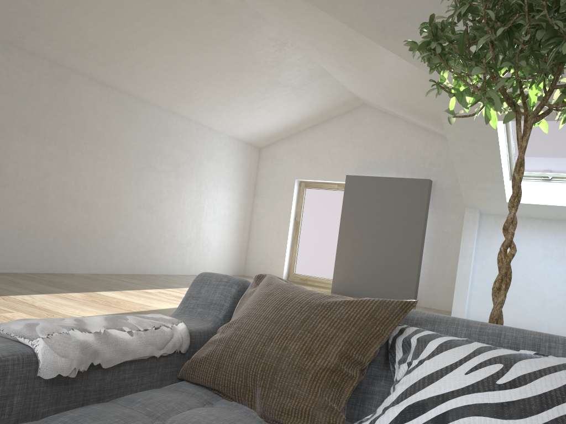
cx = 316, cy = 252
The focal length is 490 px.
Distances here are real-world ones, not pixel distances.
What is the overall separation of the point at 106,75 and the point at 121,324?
6.73 metres

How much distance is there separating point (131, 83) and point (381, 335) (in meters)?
7.18

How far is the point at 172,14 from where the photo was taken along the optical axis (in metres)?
5.96

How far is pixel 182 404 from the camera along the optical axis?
1174 mm

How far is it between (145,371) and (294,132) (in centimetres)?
931

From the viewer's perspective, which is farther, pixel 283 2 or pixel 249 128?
pixel 249 128

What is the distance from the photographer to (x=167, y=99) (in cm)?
784

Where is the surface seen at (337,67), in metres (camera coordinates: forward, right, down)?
(7.26, 0.30, -2.74)

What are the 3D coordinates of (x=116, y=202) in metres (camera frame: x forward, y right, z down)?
(7.50, -3.06, -0.77)

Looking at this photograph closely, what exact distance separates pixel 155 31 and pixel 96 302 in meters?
3.56

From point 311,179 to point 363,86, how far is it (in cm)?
263

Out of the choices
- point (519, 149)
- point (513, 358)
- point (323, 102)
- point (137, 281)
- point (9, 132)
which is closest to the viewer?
point (513, 358)

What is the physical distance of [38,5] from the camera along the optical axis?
17.7 ft

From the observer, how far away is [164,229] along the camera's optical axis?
8.44 meters

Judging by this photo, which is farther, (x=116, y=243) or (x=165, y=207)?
(x=165, y=207)

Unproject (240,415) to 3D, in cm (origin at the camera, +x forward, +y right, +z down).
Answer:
(116, -18, 38)

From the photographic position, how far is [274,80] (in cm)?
794

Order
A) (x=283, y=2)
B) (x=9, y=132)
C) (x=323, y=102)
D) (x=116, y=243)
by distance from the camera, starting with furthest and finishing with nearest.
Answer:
(x=323, y=102) → (x=116, y=243) → (x=9, y=132) → (x=283, y=2)

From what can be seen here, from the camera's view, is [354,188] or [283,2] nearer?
[283,2]

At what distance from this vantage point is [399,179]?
28.8ft

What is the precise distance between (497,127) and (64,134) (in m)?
5.58

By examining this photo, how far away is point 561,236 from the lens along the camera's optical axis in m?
7.06

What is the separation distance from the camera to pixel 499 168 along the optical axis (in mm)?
6344
